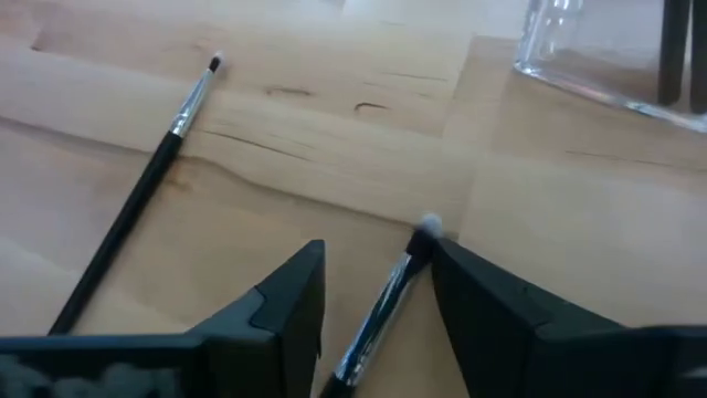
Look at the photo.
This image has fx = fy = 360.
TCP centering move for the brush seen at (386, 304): 0 millimetres right / 14 millimetres down
